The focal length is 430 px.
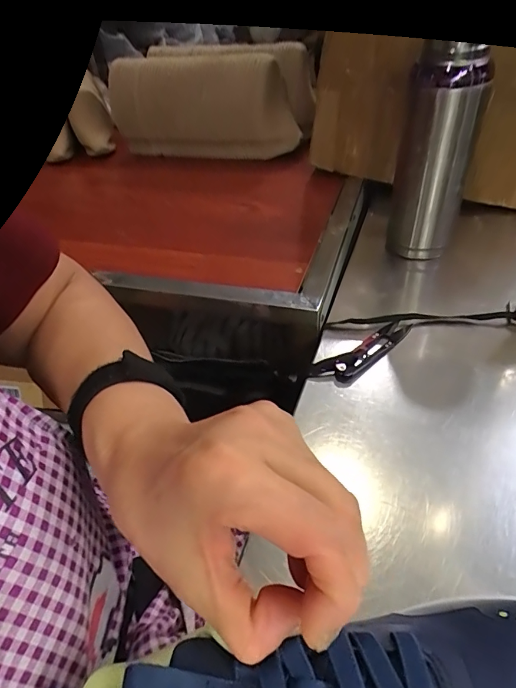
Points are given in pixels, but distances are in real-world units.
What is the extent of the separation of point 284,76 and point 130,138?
0.289m

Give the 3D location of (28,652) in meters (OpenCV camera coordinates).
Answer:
(-0.103, 0.139, 0.191)

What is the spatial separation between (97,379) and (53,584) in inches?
3.93

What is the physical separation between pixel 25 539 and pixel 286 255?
1.338 ft

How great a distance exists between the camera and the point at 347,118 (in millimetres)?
615

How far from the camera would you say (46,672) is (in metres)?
0.199

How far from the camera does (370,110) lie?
1.789 feet

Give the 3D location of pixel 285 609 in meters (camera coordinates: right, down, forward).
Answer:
(0.010, 0.094, 0.151)

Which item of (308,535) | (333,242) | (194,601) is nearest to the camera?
(308,535)

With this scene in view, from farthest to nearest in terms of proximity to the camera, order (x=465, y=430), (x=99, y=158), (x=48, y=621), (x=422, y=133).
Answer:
(x=99, y=158) > (x=422, y=133) > (x=465, y=430) > (x=48, y=621)

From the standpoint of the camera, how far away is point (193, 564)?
0.151 metres

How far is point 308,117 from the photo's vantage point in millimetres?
664

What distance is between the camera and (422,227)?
583 millimetres

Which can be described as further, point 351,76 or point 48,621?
point 351,76

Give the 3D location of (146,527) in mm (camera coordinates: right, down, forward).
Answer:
(-41, 68, 158)

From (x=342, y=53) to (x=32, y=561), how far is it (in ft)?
2.129

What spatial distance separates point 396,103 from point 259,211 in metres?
0.226

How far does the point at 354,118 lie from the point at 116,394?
1.782 feet

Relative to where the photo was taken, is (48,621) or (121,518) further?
(48,621)

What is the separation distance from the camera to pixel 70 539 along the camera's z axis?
0.217 meters

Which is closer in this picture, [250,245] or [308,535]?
[308,535]

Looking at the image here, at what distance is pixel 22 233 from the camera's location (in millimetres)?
256

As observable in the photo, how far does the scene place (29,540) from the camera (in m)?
0.193
